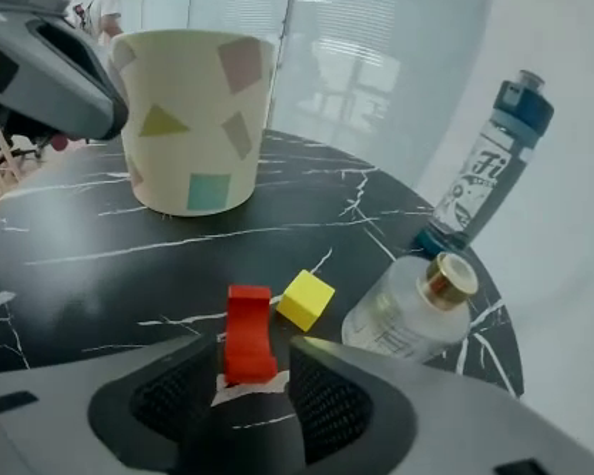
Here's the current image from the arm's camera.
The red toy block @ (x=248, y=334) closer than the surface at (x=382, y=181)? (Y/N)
Y.
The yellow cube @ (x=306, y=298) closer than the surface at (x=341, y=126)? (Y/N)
Y.
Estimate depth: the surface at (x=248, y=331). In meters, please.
0.142 m.
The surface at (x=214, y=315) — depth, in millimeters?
155 mm.
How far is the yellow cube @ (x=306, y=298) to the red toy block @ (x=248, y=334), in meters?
0.050 m.
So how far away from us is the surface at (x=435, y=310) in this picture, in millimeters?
114 mm.
